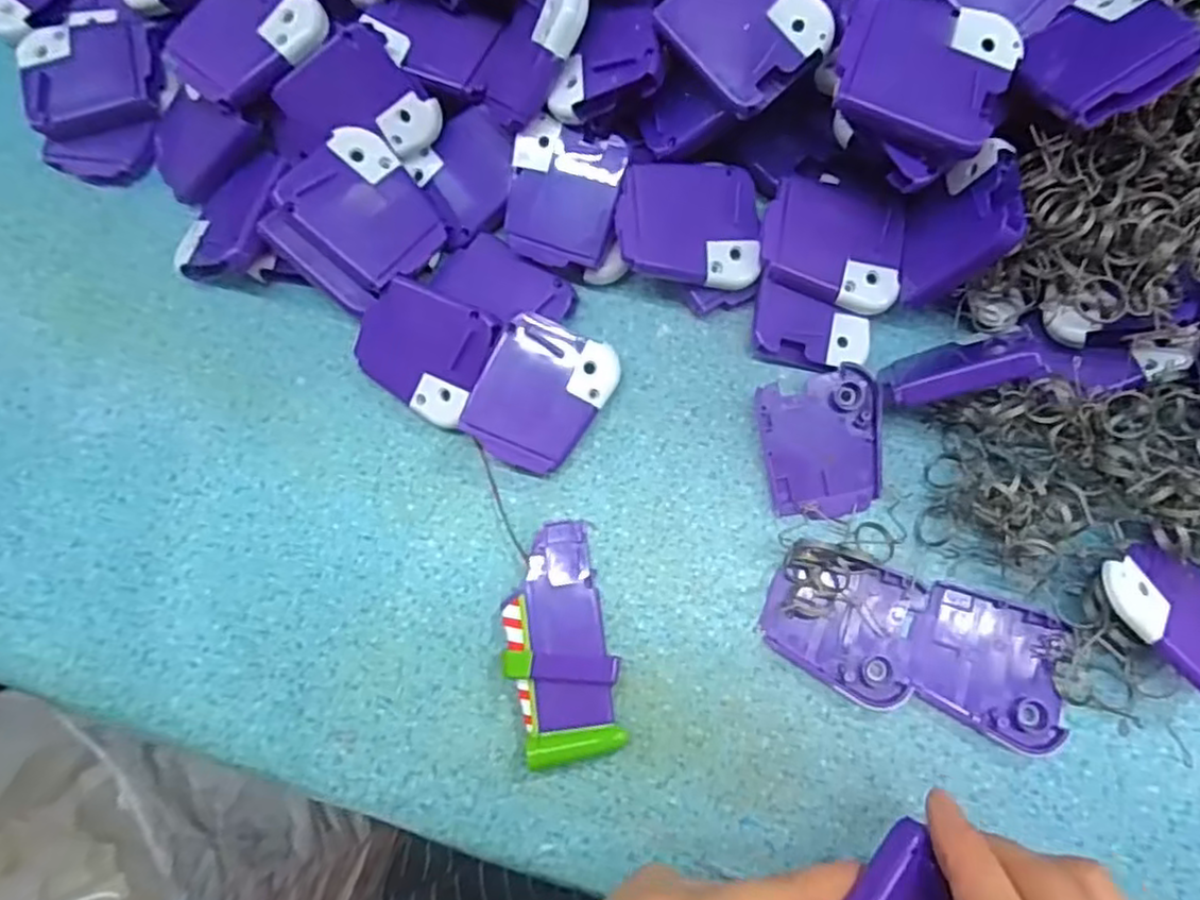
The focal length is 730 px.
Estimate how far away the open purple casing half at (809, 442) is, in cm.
31.1
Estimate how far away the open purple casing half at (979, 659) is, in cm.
28.8
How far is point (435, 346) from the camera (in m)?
0.307
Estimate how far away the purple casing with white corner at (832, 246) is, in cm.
31.2
